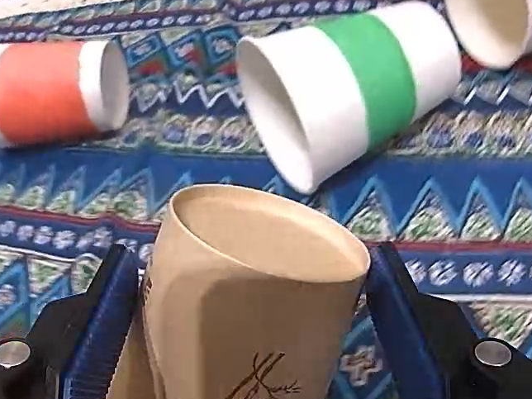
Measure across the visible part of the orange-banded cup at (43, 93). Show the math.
True size ~ 6.2 cm
Edges: (42, 41), (44, 145)
Size in the image = sqrt((44 - 42)**2 + (145 - 41)**2) = 104 px
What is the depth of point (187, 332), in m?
0.102
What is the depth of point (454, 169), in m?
0.229
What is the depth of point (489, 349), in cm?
7.5
